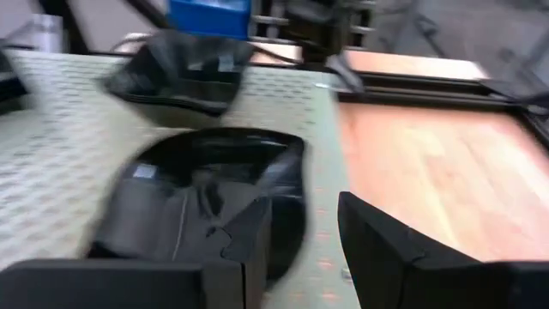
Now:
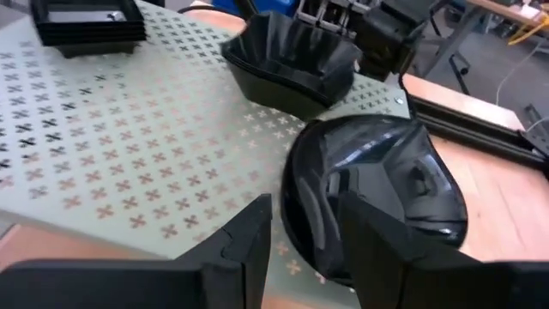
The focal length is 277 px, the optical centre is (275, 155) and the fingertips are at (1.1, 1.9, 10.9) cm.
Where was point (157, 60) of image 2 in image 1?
[53, 109]
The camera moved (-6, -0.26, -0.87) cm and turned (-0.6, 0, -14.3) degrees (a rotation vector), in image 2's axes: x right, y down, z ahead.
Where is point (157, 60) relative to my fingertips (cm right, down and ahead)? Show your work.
Same point in image 1: (53, 109)
Lens distortion: small
With the camera's turn undone = (53, 109) rotated by (0.6, 0, 14.3) degrees = (71, 52)
Parallax in x = 71 - 157 = -86 px
Pixels from centre = 71 - 275 = -204 px
Depth = (focal length * move right - pixels from centre * move ahead) / parallax = (277 * (-6) - (-204) * (-0.87)) / (-86) = (-1662 - 177.48) / (-86) = -1839.48 / (-86) = 21.4 cm
Right of the camera = (x - centre x) * depth / focal length = (157 - 275) * 21.4 / 277 = -9.1 cm
Down from the camera = (y - centre y) * depth / focal length = (60 - 155) * 21.4 / 277 = -7.3 cm
From the fingertips = (right, down, depth) - fingertips = (-9.1, -7.3, 21.4) - (1.1, 1.9, 10.9) = (-10.2, -9.2, 10.5) cm
Is that point where the fingertips would close? no
